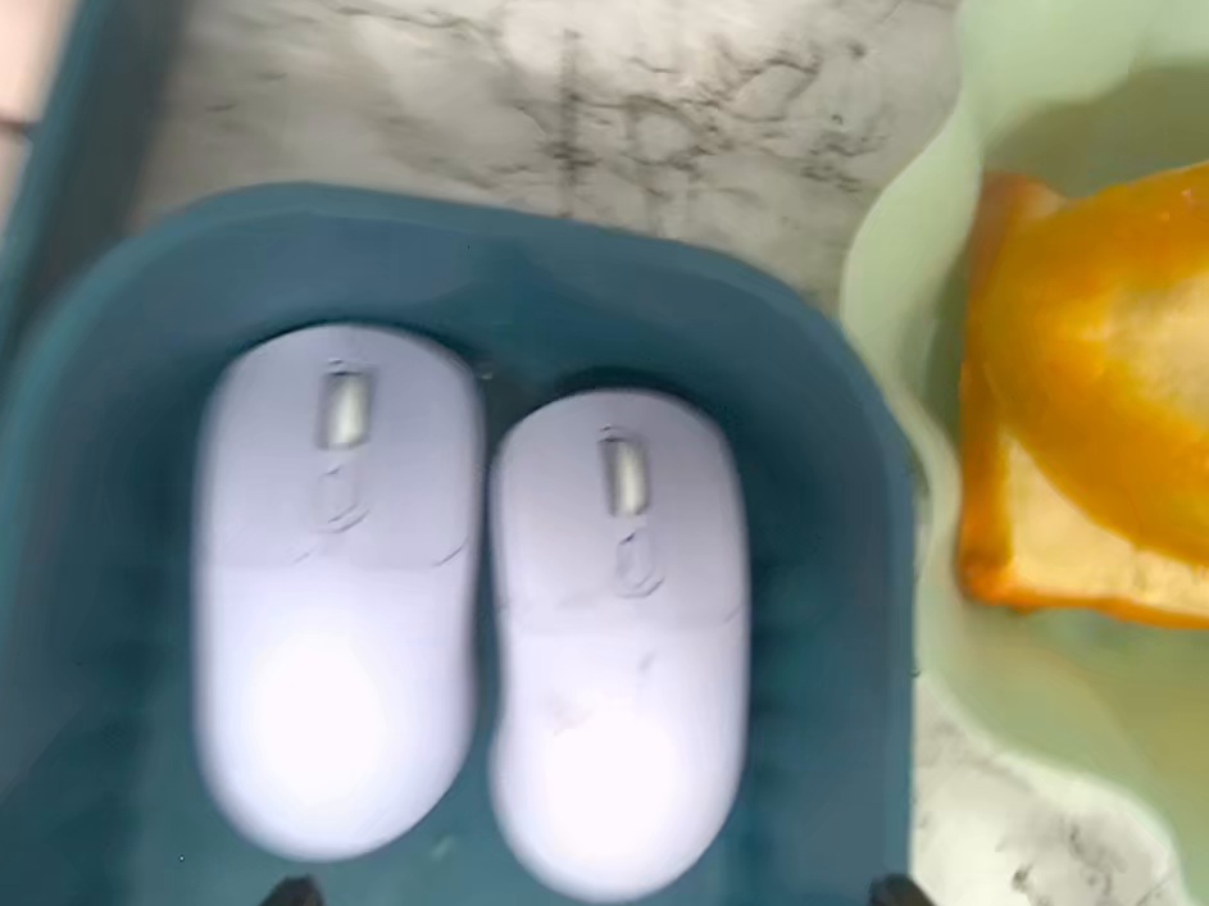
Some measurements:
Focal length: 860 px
how wide is the white mouse at pixel <614, 481>, more than 5 inches?
A) No
B) Yes
A) No
